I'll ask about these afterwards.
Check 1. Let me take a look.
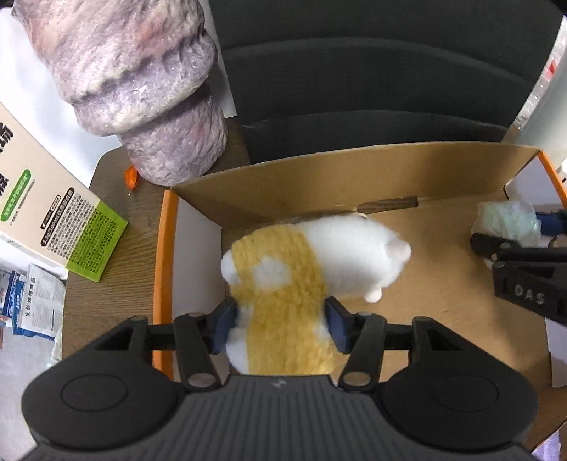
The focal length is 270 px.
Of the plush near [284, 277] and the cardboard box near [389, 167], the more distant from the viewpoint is the cardboard box.
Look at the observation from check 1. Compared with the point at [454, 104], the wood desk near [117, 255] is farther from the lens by 2.6 in.
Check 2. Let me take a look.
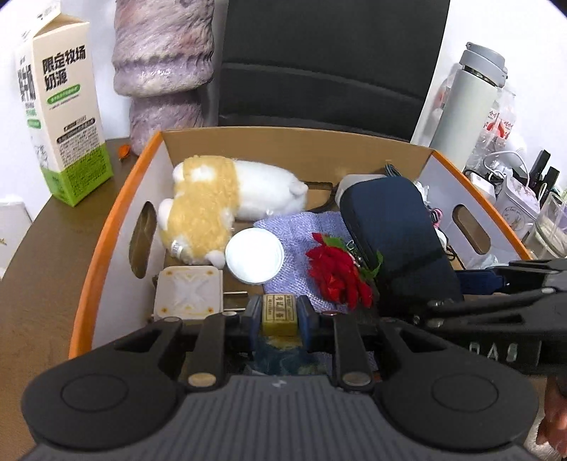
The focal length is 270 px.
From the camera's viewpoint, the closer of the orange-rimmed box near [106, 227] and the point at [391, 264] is the orange-rimmed box near [106, 227].
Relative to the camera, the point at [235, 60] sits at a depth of 9.3 in.
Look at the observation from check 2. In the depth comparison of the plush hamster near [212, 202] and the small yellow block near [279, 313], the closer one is the small yellow block.
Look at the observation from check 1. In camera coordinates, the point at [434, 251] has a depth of 7.5 in.
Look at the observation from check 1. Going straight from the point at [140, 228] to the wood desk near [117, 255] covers 1.4 in.
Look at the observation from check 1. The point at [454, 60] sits 4.9 in from the camera.
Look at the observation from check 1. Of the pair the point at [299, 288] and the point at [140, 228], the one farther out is the point at [140, 228].
